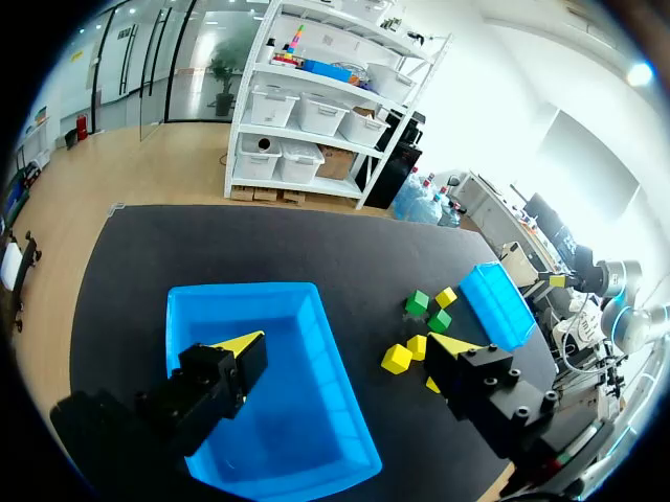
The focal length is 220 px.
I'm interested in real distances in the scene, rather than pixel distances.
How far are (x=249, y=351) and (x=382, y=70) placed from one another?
1658 mm

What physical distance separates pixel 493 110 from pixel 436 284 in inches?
121.76

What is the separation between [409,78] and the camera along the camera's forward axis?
1077mm

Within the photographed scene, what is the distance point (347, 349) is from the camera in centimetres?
28.8

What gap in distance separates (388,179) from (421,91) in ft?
2.704

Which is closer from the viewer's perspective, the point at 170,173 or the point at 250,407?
the point at 250,407

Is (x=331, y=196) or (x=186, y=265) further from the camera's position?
(x=331, y=196)

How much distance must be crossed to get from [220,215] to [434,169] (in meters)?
2.818

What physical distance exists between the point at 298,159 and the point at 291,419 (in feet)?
4.762

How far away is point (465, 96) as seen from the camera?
6.020 ft

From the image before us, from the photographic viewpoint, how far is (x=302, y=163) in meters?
1.400

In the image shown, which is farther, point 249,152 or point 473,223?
point 473,223

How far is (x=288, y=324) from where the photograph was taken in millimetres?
277

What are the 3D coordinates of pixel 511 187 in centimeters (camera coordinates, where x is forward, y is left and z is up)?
(264.8, -263.8, 107.9)

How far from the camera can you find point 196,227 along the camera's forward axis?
31.2cm

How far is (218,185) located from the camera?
144.6cm

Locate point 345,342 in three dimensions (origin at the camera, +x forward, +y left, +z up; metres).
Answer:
(0.295, -0.001, -0.123)

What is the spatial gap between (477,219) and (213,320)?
341.0 centimetres

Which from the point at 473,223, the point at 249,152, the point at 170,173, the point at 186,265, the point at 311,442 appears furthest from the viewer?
the point at 473,223

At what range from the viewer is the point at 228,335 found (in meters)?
0.233

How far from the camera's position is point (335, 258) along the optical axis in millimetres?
391

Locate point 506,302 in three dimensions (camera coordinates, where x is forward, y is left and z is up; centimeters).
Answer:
(50.0, -46.2, -13.6)

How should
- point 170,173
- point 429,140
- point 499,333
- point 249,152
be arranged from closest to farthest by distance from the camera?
point 499,333 → point 249,152 → point 170,173 → point 429,140
